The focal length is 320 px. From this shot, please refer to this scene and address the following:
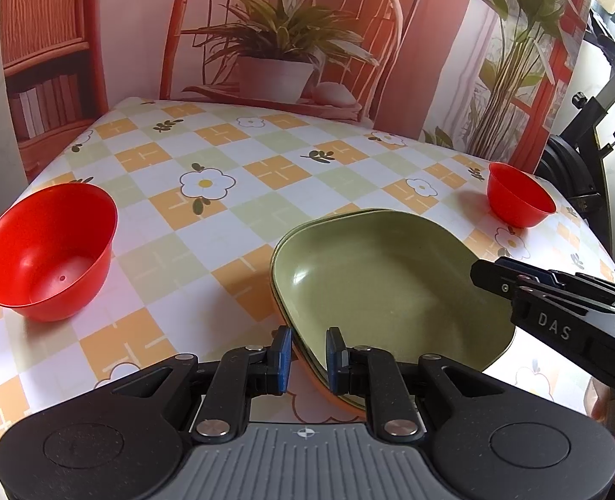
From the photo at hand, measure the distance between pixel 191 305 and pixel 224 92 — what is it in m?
0.47

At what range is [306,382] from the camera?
187mm

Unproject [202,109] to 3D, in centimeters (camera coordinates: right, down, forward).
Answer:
(-16.5, -22.3, 45.1)

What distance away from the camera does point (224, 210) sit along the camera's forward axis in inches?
11.31

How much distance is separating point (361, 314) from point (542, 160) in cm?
94.6

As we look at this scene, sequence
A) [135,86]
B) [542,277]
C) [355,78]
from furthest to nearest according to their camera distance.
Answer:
[355,78] > [135,86] > [542,277]

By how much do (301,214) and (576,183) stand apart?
2.815ft

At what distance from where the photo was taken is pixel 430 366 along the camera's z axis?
86 millimetres

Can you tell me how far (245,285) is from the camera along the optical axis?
232mm

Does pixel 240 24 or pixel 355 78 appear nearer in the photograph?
pixel 240 24

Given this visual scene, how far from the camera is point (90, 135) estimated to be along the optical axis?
349 mm

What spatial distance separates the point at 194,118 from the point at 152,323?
1.106ft

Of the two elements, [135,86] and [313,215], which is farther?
[135,86]

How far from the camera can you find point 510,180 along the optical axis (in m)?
0.41

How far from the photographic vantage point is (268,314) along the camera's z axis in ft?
0.72

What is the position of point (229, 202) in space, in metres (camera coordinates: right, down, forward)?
(-0.074, -0.046, 0.297)

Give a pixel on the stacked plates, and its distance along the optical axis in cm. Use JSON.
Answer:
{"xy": [380, 277], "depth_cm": 22.4}

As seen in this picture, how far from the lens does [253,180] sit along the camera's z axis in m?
0.33
